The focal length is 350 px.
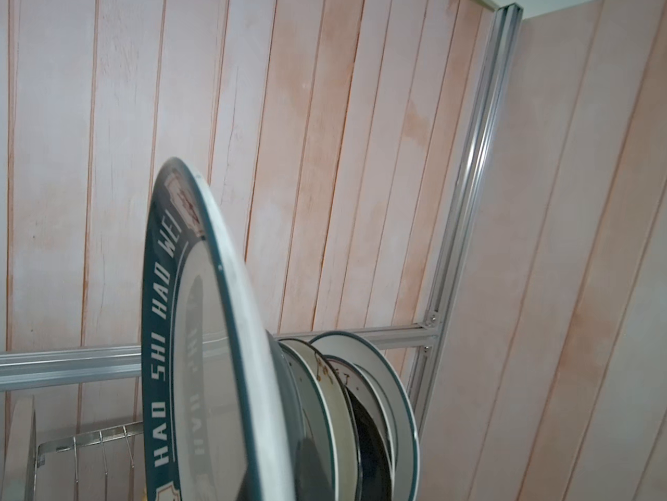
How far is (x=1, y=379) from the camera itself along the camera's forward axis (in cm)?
32.1

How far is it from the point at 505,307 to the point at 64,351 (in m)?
0.689

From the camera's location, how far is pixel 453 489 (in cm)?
72.6

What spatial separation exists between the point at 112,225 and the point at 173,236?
309 mm

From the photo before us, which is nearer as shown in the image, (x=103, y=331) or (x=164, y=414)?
(x=164, y=414)

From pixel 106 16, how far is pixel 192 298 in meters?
0.373

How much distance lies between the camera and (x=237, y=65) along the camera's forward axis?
1.470 feet

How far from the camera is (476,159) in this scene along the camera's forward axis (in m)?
0.708

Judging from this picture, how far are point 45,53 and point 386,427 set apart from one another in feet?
1.557

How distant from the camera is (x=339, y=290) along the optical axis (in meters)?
0.624

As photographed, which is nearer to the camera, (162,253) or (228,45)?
(162,253)

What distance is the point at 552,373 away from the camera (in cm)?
61.7

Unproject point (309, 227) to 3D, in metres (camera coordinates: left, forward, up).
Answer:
(0.044, 0.562, 0.034)

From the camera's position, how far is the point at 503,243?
684mm

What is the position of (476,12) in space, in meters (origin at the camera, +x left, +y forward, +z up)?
(-0.248, 0.676, 0.398)

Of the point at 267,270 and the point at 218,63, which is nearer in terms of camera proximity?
the point at 218,63

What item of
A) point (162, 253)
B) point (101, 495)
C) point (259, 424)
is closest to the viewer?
point (259, 424)

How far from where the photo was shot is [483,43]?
0.703m

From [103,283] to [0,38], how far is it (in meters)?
0.257

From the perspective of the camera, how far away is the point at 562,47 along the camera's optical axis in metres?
0.635

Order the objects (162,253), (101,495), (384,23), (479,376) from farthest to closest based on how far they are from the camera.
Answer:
(479,376) > (384,23) > (101,495) > (162,253)

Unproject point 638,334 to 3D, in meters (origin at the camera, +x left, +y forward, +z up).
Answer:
(-0.411, 0.544, -0.109)

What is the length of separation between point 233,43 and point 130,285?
0.320m
